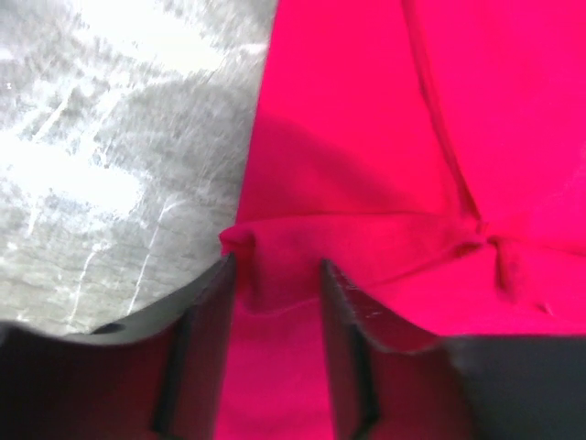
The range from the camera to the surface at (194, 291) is ten centimetres.
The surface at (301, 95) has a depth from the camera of fifteen centimetres.
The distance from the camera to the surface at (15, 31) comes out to twelve centimetres.
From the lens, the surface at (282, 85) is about fifteen centimetres away.
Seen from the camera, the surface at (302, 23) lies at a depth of fourteen centimetres.
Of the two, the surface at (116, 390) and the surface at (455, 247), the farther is the surface at (455, 247).
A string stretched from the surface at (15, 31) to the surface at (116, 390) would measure fourteen centimetres.
